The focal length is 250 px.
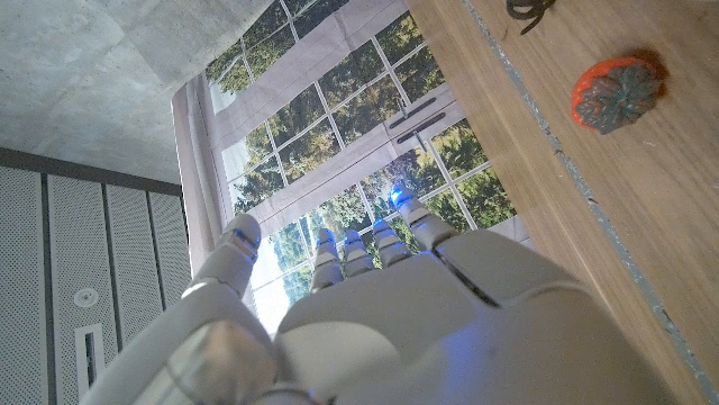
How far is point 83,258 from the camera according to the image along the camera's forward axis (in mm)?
1051

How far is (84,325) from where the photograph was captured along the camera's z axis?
38.09 inches

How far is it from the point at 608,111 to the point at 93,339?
1.518 meters

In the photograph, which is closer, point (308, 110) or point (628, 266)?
point (628, 266)

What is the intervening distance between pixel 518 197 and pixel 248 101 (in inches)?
31.88

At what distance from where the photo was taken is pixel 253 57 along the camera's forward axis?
0.862 meters

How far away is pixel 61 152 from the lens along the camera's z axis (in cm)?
112.0

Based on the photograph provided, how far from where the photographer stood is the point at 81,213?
1.119 metres

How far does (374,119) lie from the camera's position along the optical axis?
2.143 feet

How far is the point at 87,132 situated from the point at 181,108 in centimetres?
49.5

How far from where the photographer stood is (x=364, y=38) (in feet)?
2.313

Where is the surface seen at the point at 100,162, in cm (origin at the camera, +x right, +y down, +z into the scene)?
(-123.7, -20.6, 122.9)

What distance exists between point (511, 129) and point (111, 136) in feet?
4.996

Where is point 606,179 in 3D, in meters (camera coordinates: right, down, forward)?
(0.234, -0.025, 0.233)

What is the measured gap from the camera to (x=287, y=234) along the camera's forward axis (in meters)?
0.691

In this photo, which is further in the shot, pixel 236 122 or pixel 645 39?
pixel 236 122

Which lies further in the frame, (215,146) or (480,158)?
(215,146)
